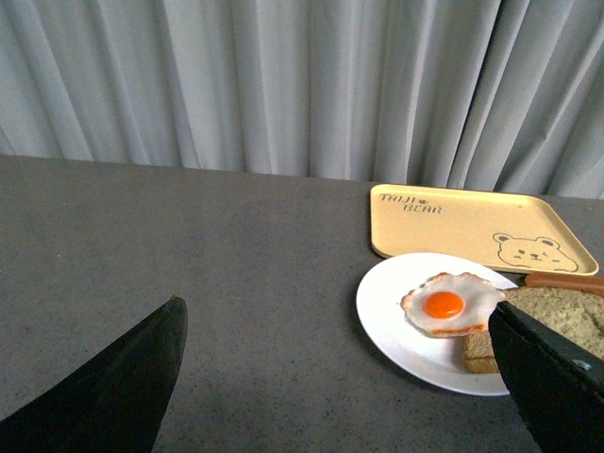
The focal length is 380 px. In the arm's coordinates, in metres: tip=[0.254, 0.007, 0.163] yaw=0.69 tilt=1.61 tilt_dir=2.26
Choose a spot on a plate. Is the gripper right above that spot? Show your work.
Plate: at (432, 359)
Spot straight below the gripper: below the image
Offset right in the image ≈ 0.130 m
Offset up in the image ≈ 0.194 m
Image right, in the arm's axes = (cos(yaw), sin(yaw)) = (cos(0.69), sin(0.69)) = (0.771, 0.637)
Image up, in the arm's axes = (-sin(yaw), cos(yaw)) = (-0.637, 0.771)
Move = offset right × image right + offset up × image up = 0.130 × (0.771, 0.637) + 0.194 × (-0.637, 0.771) = (-0.023, 0.232) m
New position = tip + move = (0.254, 0.007) + (-0.023, 0.232) = (0.231, 0.239) m
Distance to move = √((-0.023)² + 0.232²) = 0.233 m
Lined up (within 0.02 m)? 0.233 ≥ 0.02, so no
